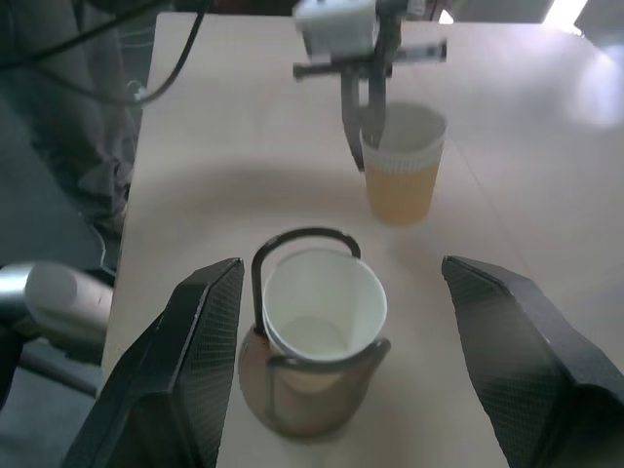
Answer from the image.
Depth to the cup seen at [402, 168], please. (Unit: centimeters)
29 centimeters
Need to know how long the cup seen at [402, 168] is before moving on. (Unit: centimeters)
10 centimeters
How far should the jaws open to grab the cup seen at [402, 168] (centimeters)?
6 centimeters
